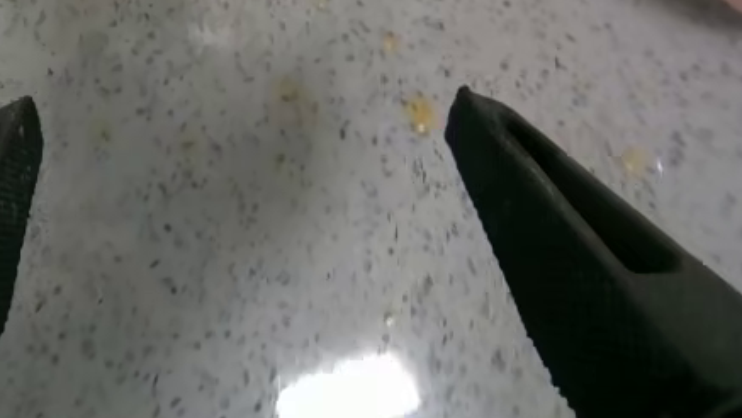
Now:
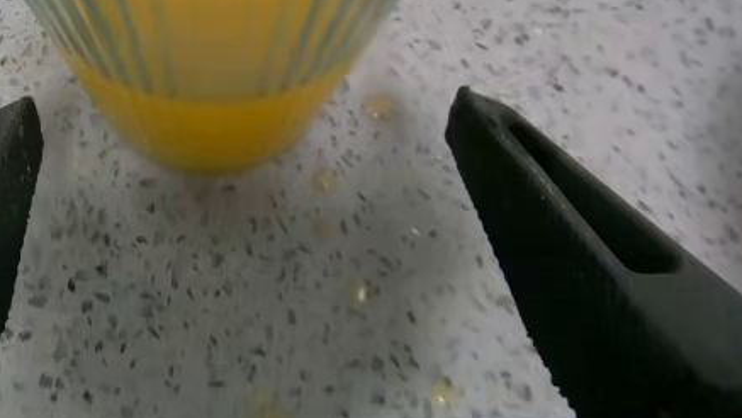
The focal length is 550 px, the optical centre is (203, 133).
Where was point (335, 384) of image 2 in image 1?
[318, 57]
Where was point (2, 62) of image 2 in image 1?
out of view
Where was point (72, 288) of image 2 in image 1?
[134, 53]
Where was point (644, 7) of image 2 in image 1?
out of view
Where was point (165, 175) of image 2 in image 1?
out of view
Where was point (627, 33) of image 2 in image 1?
out of view
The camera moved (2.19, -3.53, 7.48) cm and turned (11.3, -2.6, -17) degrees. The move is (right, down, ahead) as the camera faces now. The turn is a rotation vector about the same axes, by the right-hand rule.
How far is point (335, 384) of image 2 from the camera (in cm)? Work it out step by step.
Same point in image 1: (318, 57)
Lens distortion: small
Corrected for the turn = (318, 57) rotated by (-11.3, 2.6, 17) degrees = (345, 205)
Shift in y = 205 - 384 = -179 px
Pixels from centre = 205 - 133 = 72 px
Depth = (focal length * move down - pixels from centre * move ahead) / shift = (550 * (-3.53) - 72 * 7.48) / (-179) = (-1941.5 - 538.56) / (-179) = -2480.06 / (-179) = 13.9 cm
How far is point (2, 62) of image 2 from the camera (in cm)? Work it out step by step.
Same point in image 1: out of view, so can't triangulate
Depth by eye: about 16.9 cm
